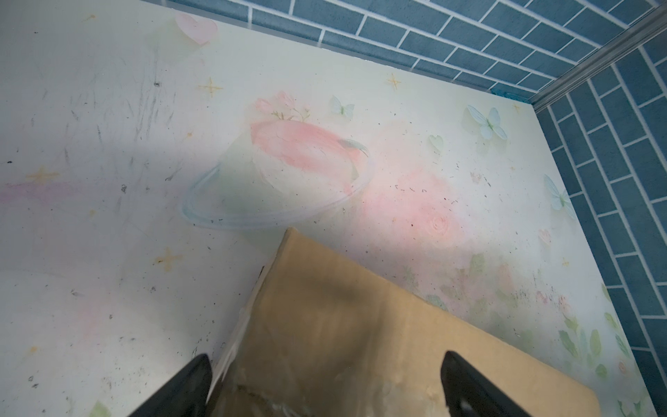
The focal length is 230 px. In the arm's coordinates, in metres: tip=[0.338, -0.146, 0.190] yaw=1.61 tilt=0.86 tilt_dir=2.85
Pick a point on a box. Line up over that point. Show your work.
Box: at (339, 345)
Going straight down, the gripper lands at: (306, 356)
Gap right in the image: about 0.016 m
Gap up in the image: about 0.004 m
Image right, in the arm's axes = (cos(yaw), sin(yaw)) = (cos(1.61), sin(1.61)) = (-0.039, 0.999)
Image up, in the arm's axes = (-sin(yaw), cos(yaw)) = (-0.999, -0.039)
Move = gap right * image right + gap up * image up = 0.016 * (-0.039, 0.999) + 0.004 * (-0.999, -0.039) = (-0.005, 0.016) m
Goal = tip + move = (0.338, -0.146) + (-0.005, 0.016) = (0.333, -0.130) m
Length of the move = sqrt((-0.005)^2 + 0.016^2) = 0.017 m
Already lined up (within 0.02 m)? 0.017 < 0.02, so yes
